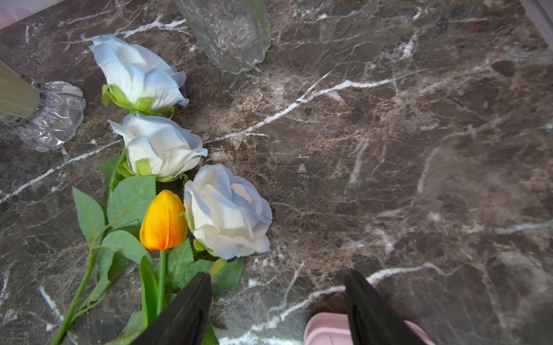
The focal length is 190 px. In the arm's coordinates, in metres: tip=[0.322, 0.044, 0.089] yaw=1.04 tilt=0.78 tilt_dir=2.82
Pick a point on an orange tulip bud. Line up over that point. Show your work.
Orange tulip bud: at (164, 228)
Where the gripper would land: (293, 262)
Offset right in the picture ~ -0.096 m
Offset up in the picture ~ 0.025 m
Picture right, in the arm's axes = (cos(yaw), sin(yaw)) = (cos(1.04), sin(1.04)) = (0.506, 0.862)
Picture up, in the arm's axes = (-sin(yaw), cos(yaw)) = (-0.862, 0.506)
Move = offset right * picture right + offset up * picture up = -0.096 * (0.506, 0.862) + 0.025 * (-0.862, 0.506) = (-0.070, -0.070) m
Goal = tip + move = (0.322, 0.044) + (-0.070, -0.070) = (0.252, -0.026) m
Length of the move = sqrt((-0.070)**2 + (-0.070)**2) = 0.099 m
Lined up before moving (within 0.02 m)? 0.099 >= 0.02, so no
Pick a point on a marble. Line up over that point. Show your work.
Marble: at (384, 127)
Where the gripper would land: (293, 262)
Offset right in the picture ~ 0.088 m
Offset up in the picture ~ 0.111 m
Picture right, in the arm's axes = (cos(yaw), sin(yaw)) = (cos(1.04), sin(1.04)) = (0.506, 0.862)
Picture up, in the arm's axes = (-sin(yaw), cos(yaw)) = (-0.862, 0.506)
Move = offset right * picture right + offset up * picture up = 0.088 * (0.506, 0.862) + 0.111 * (-0.862, 0.506) = (-0.051, 0.132) m
Goal = tip + move = (0.322, 0.044) + (-0.051, 0.132) = (0.271, 0.176) m
Length of the move = sqrt((-0.051)**2 + 0.132**2) = 0.142 m
Lined up before moving (within 0.02 m)? 0.142 >= 0.02, so no
